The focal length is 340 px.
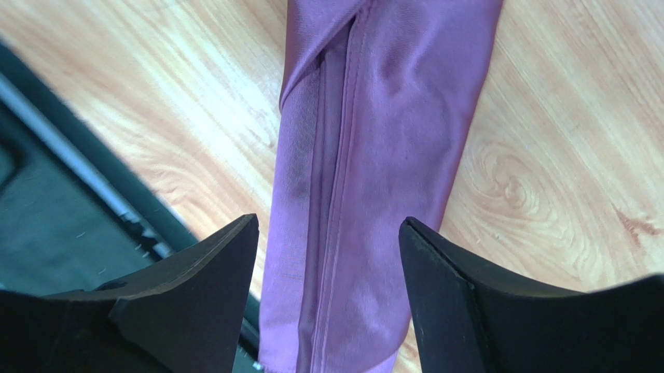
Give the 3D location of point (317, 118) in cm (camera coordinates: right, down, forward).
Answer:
(-0.5, -3.4, 17.1)

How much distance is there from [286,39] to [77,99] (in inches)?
5.26

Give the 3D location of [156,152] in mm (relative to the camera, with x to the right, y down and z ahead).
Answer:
(-102, -20, 199)

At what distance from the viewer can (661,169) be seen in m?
0.160

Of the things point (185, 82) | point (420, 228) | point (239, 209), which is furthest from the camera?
point (239, 209)

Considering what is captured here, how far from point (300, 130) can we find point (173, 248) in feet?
0.420

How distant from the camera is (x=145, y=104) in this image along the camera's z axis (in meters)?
0.190

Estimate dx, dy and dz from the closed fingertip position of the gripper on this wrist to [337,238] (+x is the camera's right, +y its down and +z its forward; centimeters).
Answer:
(0.6, 1.3, 3.9)

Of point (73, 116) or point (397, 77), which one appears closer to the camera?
point (397, 77)

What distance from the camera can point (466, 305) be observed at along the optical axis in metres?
0.075

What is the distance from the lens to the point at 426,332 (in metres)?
0.109

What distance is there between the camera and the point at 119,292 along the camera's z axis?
0.224 feet

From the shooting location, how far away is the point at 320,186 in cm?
18.2

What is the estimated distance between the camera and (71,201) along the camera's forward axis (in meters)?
0.218

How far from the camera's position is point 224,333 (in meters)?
0.105

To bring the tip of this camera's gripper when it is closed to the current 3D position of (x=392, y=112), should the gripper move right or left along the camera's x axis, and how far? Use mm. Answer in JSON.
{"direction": "right", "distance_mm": 33}

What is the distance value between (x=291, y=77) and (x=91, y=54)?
0.118m

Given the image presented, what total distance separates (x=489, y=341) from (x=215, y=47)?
0.573 ft

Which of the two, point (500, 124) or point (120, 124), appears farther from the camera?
point (120, 124)

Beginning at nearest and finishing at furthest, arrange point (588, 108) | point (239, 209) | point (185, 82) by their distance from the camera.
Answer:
point (588, 108), point (185, 82), point (239, 209)

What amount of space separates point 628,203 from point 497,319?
0.532 feet

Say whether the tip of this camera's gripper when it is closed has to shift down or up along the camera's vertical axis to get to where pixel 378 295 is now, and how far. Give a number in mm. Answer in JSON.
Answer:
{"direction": "down", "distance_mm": 48}

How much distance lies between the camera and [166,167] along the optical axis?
201 millimetres

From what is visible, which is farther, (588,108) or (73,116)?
(73,116)

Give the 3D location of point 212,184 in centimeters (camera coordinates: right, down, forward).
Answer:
(-6.9, 0.0, 20.0)

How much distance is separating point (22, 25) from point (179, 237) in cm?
14.7

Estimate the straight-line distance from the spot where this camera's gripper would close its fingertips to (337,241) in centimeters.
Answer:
4.2
